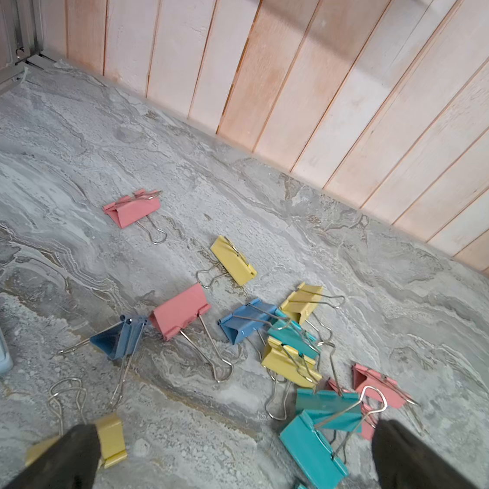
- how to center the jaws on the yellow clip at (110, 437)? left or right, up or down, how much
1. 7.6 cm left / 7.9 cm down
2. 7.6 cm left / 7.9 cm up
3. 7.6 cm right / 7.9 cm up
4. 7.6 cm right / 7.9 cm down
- 1
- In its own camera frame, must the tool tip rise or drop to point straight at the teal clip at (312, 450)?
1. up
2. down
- 2
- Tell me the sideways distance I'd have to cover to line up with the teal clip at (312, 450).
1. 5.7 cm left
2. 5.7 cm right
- 2
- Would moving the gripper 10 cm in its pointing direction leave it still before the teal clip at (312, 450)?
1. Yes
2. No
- 2
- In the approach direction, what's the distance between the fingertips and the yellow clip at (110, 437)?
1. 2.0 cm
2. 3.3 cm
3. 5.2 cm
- 3
